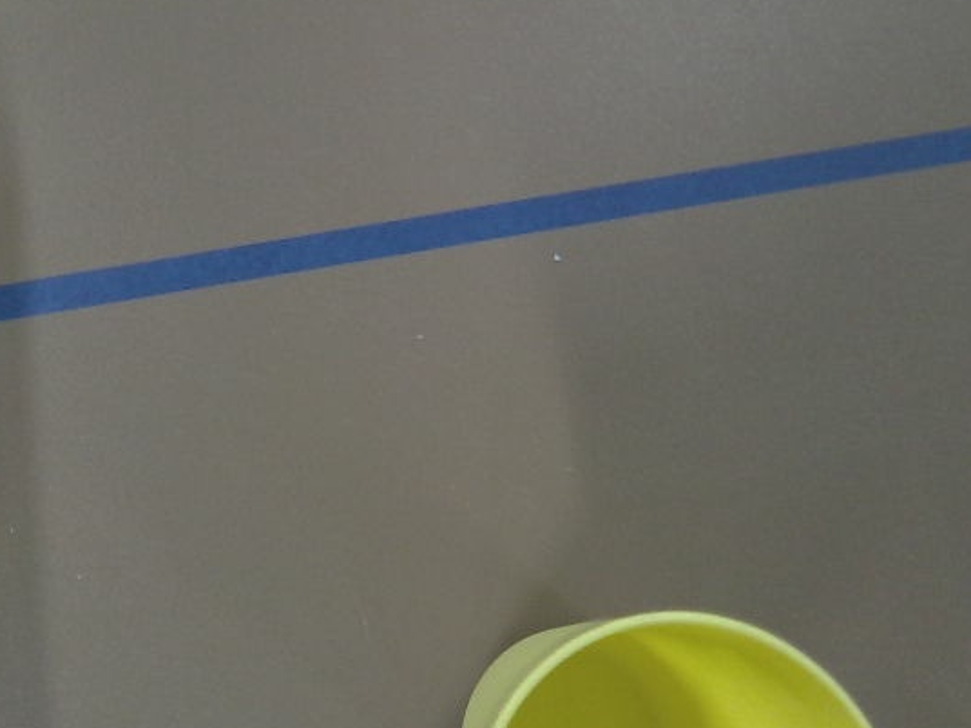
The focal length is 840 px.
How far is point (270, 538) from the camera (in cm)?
22.1
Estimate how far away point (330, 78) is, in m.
0.238
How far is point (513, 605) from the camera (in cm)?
22.1
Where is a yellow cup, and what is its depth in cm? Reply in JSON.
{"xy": [667, 703], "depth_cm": 21.1}
